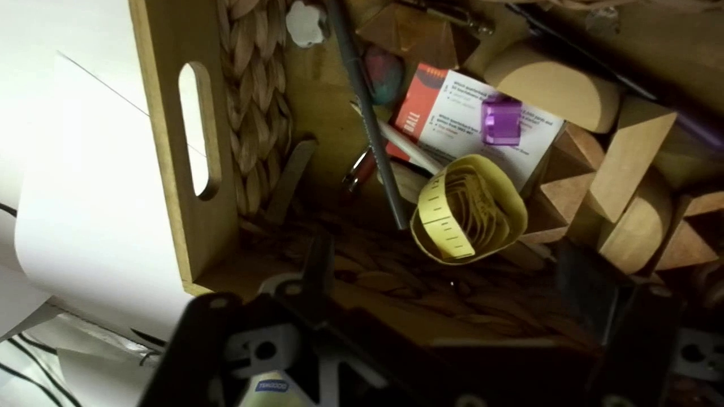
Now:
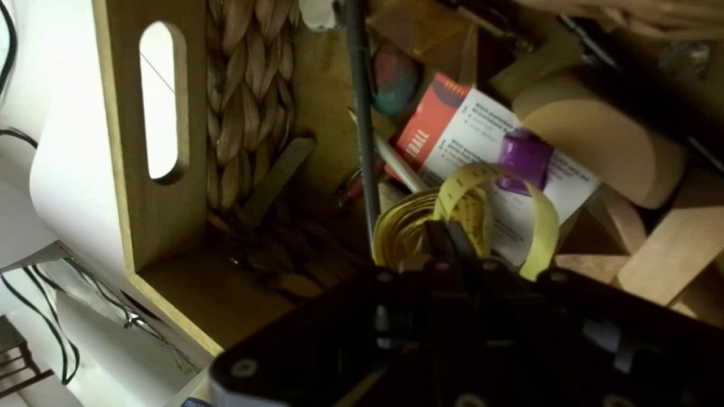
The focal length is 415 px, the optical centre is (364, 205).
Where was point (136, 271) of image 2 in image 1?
[193, 281]
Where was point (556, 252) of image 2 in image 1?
[540, 183]
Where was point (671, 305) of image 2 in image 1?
[631, 200]
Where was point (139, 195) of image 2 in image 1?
[189, 212]
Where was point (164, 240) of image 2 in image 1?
[211, 250]
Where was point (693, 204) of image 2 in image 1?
[630, 123]
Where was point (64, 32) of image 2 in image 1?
[32, 90]
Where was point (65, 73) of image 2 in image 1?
[37, 130]
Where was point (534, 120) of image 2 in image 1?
[504, 85]
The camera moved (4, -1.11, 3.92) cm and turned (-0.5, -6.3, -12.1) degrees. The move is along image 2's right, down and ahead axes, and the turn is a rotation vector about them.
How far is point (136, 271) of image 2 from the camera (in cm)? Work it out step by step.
In image 1: (193, 281)
Lens distortion: small
With the camera's turn undone = (193, 281) rotated by (0.5, 6.3, 12.1) degrees = (233, 243)
Shift in x = 233 - 136 = 97 px
Pixels from centre = 233 - 364 = -131 px
Depth = (focal length * move right - pixels from centre * move ahead) / shift = (415 * 4 - (-131) * 3.92) / 97 = (1660 - (-513.52)) / 97 = 2173.52 / 97 = 22.4 cm
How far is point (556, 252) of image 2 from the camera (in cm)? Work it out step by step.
In image 1: (540, 183)
Lens distortion: small
With the camera's turn undone = (540, 183) rotated by (0.5, 6.3, 12.1) degrees = (598, 223)
Shift in x = 598 - 556 = 42 px
Pixels from centre = 598 - 364 = 234 px
Depth = (focal length * move right - pixels from centre * move ahead) / shift = (415 * 4 - 234 * 3.92) / 42 = (1660 - 917.28) / 42 = 742.72 / 42 = 17.7 cm
